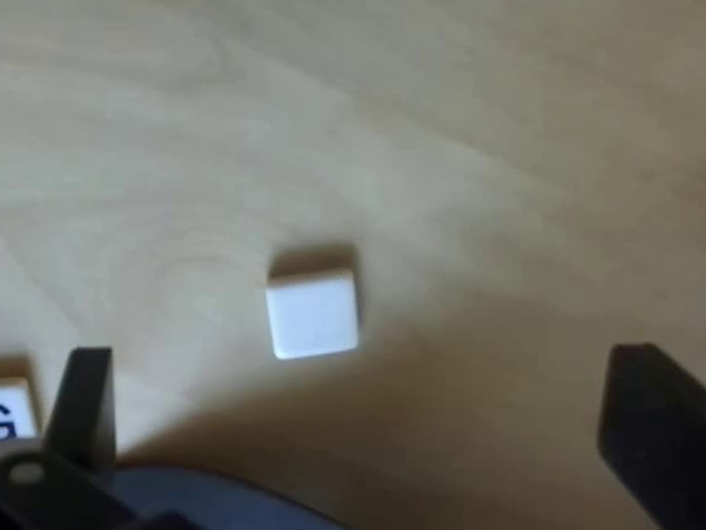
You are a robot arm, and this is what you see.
Q: How far apart, point to point, are the blank white block located at (313, 314) and the spot at (670, 465)? Answer in inches. A rough figure will do. Write numbers in words.
A: Three inches
Q: Determine the distance from the spot at (6, 216) to the spot at (391, 97). Answer in inches. A rough figure will do. Write numbers in words.
A: Three inches
Q: Which of the spot at (670, 465) and the blank white block located at (313, 314) is at the greater distance from the camera?
A: The blank white block located at (313, 314)
